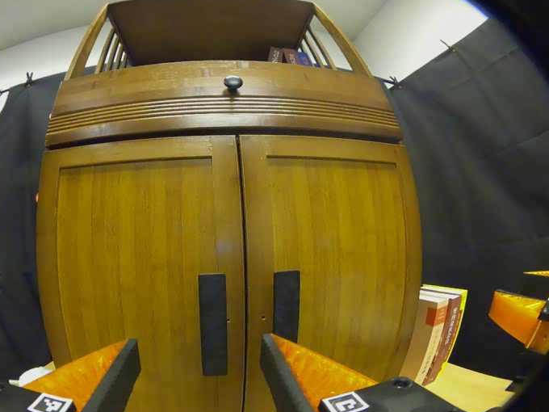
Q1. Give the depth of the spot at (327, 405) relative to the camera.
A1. 2.6 inches

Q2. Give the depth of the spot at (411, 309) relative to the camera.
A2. 13.5 inches

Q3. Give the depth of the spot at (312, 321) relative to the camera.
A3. 12.7 inches

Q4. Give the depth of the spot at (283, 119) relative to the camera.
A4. 14.1 inches

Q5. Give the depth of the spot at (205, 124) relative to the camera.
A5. 12.8 inches

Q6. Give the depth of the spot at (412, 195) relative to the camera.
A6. 14.7 inches

